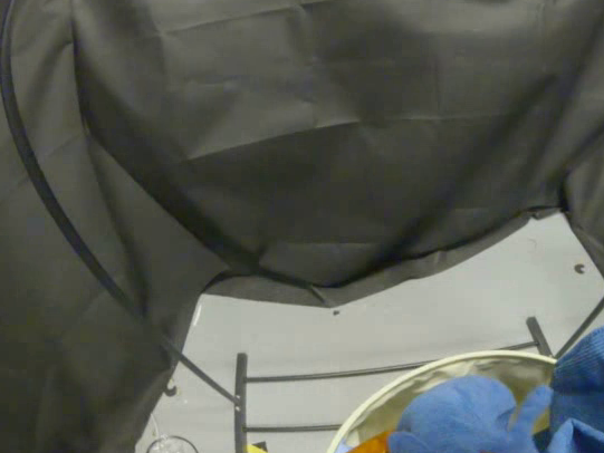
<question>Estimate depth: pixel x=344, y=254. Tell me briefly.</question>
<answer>I'd estimate 1029 mm.</answer>
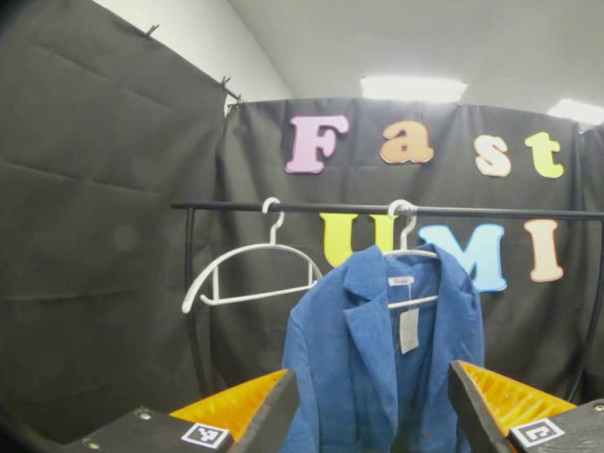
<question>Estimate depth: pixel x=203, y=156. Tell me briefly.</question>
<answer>I'd estimate 1340 mm.</answer>
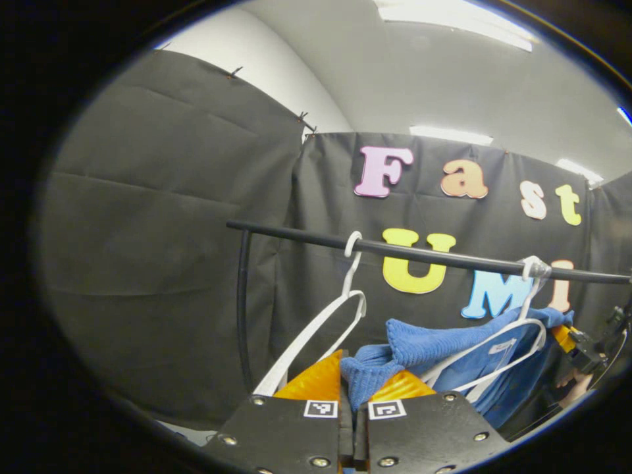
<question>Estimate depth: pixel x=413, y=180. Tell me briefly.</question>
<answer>I'd estimate 919 mm.</answer>
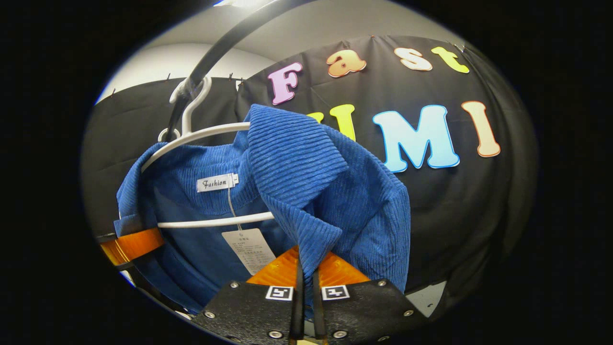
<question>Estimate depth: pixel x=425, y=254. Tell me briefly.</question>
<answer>I'd estimate 481 mm.</answer>
